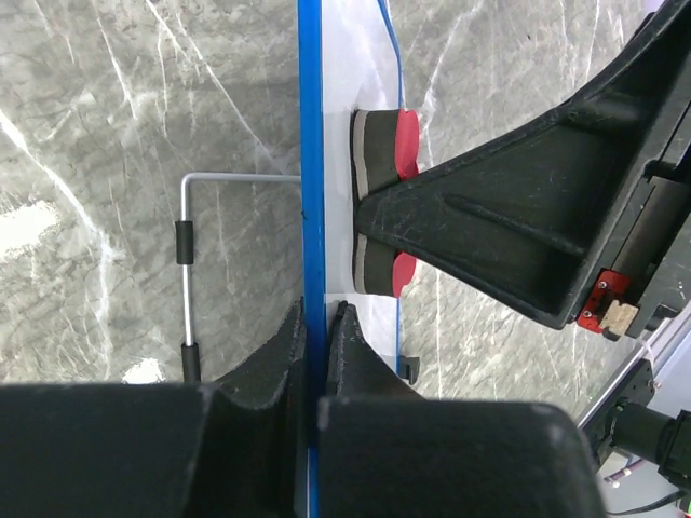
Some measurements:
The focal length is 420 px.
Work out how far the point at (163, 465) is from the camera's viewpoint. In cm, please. It's roughly 3.0 centimetres from the lens.
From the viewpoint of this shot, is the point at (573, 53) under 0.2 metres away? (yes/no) no
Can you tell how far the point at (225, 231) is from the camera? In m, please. About 0.273 metres from the camera.
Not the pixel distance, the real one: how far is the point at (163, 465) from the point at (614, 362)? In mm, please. Close to 662 millimetres.
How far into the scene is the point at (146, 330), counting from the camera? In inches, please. 10.0 inches, roughly.
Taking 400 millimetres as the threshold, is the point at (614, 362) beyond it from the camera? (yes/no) yes
